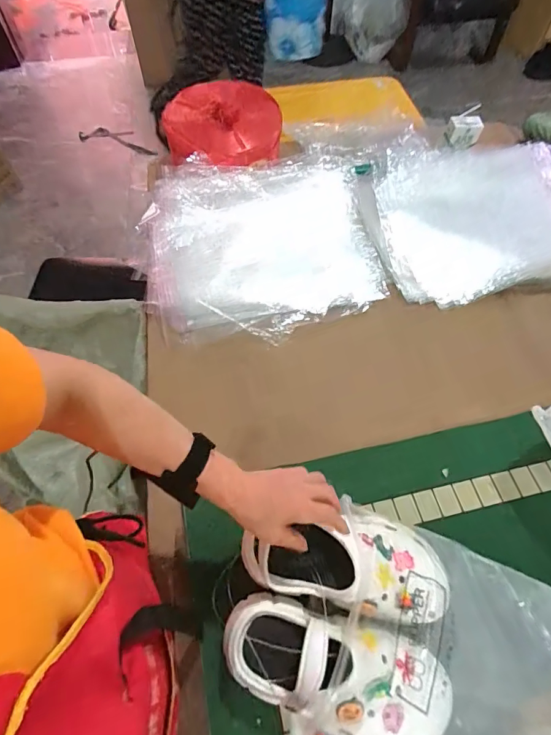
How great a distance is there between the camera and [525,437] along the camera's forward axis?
651 millimetres

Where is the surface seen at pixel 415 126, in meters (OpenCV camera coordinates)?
(0.358, -0.628, 1.013)

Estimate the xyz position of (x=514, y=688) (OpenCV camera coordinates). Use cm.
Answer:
(28.1, 37.6, 53.1)

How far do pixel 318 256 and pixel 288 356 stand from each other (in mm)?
216

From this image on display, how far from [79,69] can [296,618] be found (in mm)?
2699

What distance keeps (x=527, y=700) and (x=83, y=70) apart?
288.1 centimetres

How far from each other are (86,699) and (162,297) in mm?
629

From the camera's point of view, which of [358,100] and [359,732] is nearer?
[359,732]

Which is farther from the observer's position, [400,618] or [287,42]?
[287,42]

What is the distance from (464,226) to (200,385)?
61.1cm

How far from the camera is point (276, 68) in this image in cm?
215.5

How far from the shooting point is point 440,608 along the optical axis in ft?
1.59

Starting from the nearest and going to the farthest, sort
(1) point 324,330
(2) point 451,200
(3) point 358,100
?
(1) point 324,330, (2) point 451,200, (3) point 358,100

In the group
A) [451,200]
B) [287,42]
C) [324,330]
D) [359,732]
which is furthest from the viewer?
[287,42]

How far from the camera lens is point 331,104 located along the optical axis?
111.6 cm

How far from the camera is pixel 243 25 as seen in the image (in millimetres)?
1482

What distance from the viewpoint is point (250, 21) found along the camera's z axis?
145.7 centimetres

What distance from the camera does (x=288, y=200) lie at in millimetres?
845

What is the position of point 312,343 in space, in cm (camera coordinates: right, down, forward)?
(6.5, -4.8, 73.9)

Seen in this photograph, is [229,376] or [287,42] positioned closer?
[229,376]

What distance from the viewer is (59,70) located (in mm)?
2131

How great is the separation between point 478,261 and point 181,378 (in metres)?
0.61

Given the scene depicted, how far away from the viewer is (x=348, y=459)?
660mm
